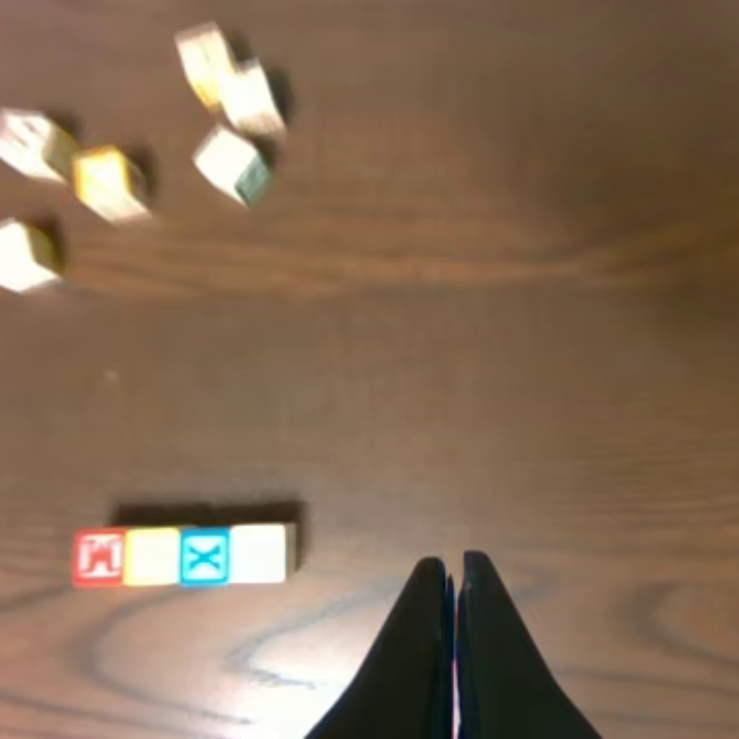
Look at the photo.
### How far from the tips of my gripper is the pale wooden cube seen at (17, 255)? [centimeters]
roughly 42.4 cm

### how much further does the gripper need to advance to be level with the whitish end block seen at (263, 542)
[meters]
roughly 0.226 m

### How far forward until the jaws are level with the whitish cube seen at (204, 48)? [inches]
roughly 15.9 in

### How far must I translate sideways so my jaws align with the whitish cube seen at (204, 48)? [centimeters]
15.7 cm to the left

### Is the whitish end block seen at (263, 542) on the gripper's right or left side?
left

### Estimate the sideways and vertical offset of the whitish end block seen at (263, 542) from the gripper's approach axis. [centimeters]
10.1 cm to the left, 17.3 cm down

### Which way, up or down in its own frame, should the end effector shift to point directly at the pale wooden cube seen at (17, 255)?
down

